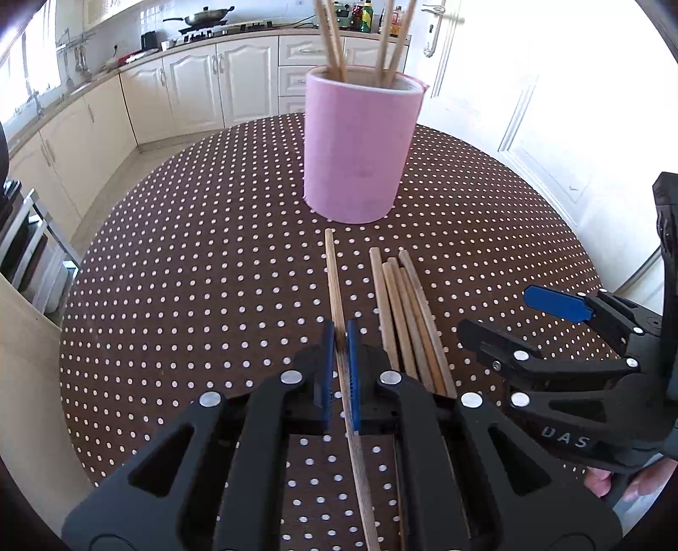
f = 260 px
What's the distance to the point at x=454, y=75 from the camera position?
52.2 centimeters
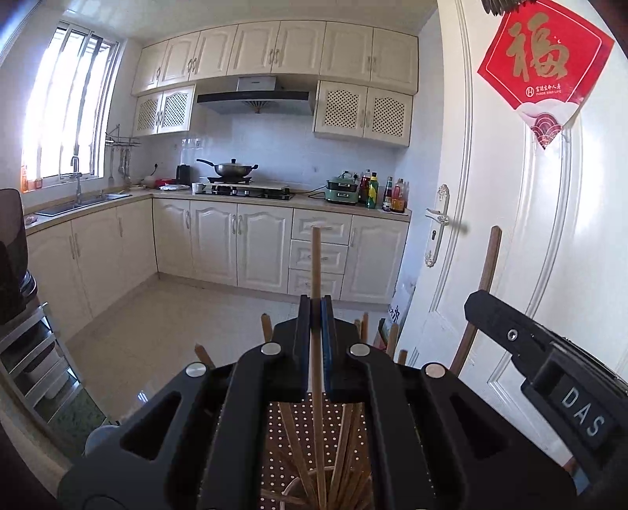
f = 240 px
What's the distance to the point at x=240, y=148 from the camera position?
200.0 centimeters
